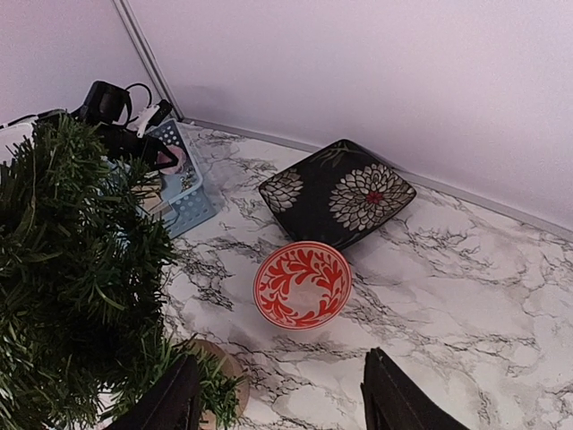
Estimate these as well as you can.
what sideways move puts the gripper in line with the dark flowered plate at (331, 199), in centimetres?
8 cm right
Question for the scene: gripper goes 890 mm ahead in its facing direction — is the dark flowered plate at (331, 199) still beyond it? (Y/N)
N
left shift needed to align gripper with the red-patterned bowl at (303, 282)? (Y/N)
N
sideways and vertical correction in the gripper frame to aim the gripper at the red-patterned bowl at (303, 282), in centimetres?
3 cm right and 17 cm down
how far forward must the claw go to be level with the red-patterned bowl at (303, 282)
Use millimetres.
252 mm
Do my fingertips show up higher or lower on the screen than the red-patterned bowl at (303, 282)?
lower
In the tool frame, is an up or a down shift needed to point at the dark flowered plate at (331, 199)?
down
